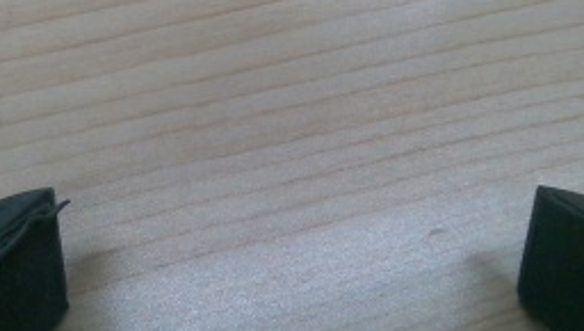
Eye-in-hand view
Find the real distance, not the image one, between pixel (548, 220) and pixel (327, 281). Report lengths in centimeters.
Approx. 4.2 centimeters.

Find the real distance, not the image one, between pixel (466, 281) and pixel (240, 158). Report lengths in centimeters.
Approx. 5.5 centimeters.

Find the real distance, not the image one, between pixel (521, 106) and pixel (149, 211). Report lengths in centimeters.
Approx. 9.3 centimeters.

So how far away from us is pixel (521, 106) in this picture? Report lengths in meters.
Approx. 0.128 meters.

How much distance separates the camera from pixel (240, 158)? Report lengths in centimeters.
Approx. 11.5 centimeters.

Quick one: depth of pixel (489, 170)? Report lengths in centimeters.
Approx. 11.9 centimeters.

